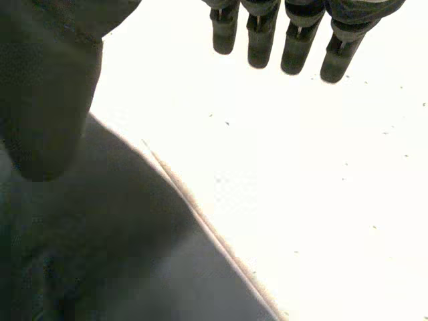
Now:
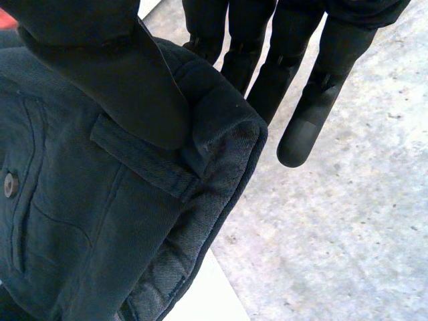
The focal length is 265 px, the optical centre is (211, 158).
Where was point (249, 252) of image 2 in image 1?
[239, 195]
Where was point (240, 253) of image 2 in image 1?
[228, 198]
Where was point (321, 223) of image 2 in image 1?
[331, 142]
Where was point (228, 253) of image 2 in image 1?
[212, 201]
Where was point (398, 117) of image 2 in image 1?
out of view
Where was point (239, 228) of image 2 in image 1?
[224, 166]
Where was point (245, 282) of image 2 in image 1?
[239, 234]
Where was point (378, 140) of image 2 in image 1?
[398, 23]
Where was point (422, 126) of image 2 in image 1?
out of view
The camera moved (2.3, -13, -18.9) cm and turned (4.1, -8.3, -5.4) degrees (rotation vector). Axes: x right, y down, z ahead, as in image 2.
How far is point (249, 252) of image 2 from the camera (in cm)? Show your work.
Same point in image 1: (239, 195)
Lens distortion: small
Without the rotation = (239, 195) rotated by (-4.1, 8.3, 5.4) degrees = (275, 220)
Disparity in y = 220 − 252 = -32 px
Pixels from centre = 220 − 158 = 62 px
Depth = (focal length × move down − pixels from centre × move ahead) / disparity = (265 × (-13) − 62 × (-18.9)) / (-32) = (-3445 − (-1171.8)) / (-32) = -2273.2 / (-32) = 71.0 cm
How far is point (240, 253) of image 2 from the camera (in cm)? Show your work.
Same point in image 1: (228, 198)
Lens distortion: small
Without the rotation = (228, 198) rotated by (-4.1, 8.3, 5.4) degrees = (263, 222)
Disparity in y = 222 − 253 = -31 px
Pixels from centre = 222 − 158 = 64 px
Depth = (focal length × move down − pixels from centre × move ahead) / disparity = (265 × (-13) − 64 × (-18.9)) / (-31) = (-3445 − (-1209.6)) / (-31) = -2235.4 / (-31) = 72.1 cm
